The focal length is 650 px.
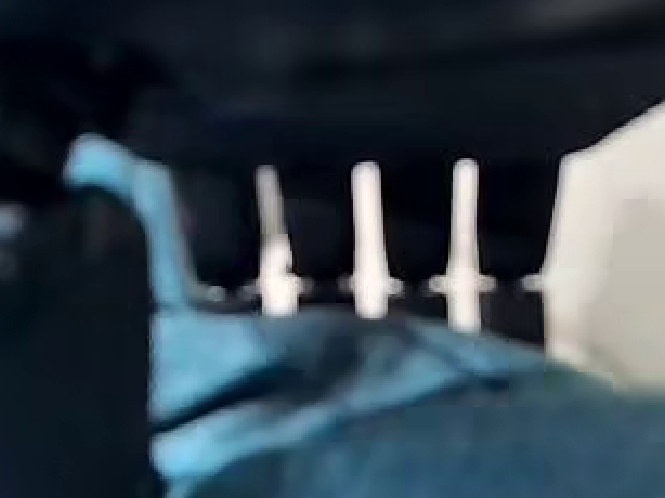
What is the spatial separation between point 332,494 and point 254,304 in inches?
2.01

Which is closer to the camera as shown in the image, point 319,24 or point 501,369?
point 319,24

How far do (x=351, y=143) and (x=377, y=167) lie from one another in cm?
3.4

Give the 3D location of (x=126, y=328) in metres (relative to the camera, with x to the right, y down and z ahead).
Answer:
(-0.020, 0.008, 0.065)

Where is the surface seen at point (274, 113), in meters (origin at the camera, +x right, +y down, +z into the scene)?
(-0.006, -0.013, 0.066)

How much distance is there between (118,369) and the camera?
0.215ft

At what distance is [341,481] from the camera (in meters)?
0.08

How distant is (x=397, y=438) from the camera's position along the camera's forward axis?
0.267 feet

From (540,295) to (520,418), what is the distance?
45mm

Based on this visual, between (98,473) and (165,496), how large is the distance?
0.02 meters

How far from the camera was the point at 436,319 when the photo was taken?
120 mm

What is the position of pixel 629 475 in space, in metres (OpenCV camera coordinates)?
(0.036, 0.028, 0.075)

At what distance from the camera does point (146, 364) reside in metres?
0.07

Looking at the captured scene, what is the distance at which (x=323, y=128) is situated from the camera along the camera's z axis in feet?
0.24

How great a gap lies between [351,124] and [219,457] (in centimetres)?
4.6

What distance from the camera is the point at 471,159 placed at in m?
0.08

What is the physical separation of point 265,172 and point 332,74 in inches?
2.02

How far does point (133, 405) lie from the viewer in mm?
68

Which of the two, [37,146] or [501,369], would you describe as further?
[501,369]

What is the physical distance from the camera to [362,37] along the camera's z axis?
0.05 metres
